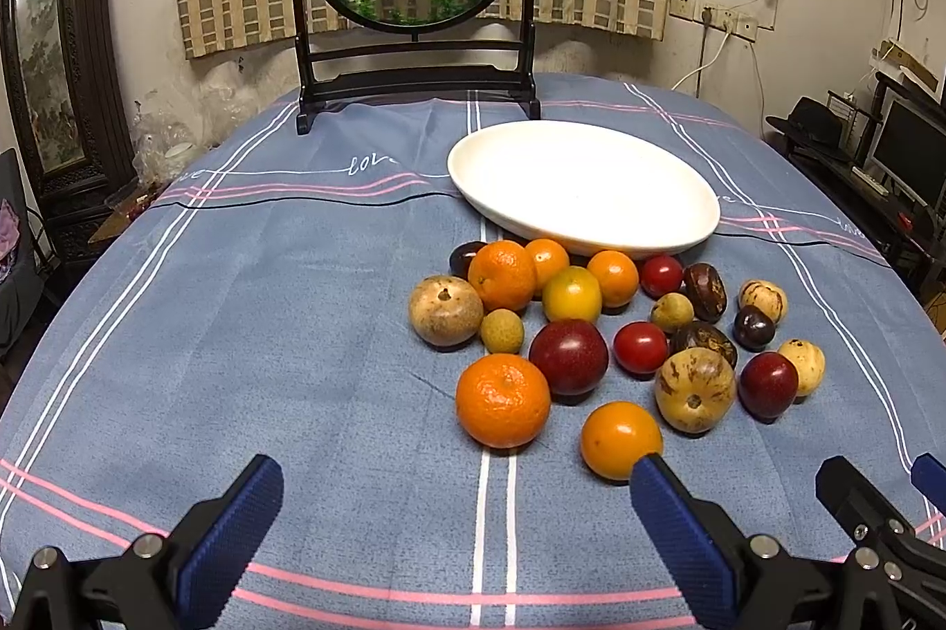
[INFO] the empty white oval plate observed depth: 38.2 cm
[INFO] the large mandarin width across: 4.5 cm
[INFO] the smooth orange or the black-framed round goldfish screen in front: The smooth orange
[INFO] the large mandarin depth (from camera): 18.7 cm
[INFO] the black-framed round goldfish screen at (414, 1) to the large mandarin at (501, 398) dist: 59.3 cm
